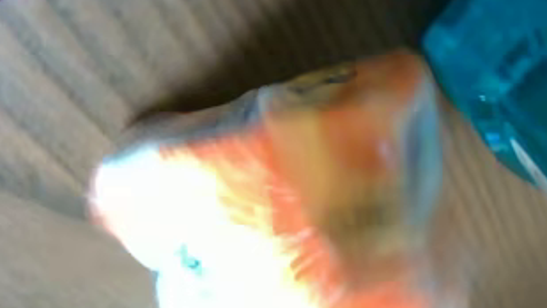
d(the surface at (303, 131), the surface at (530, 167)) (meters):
0.04
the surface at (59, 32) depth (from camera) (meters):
0.12
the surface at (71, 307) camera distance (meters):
0.17
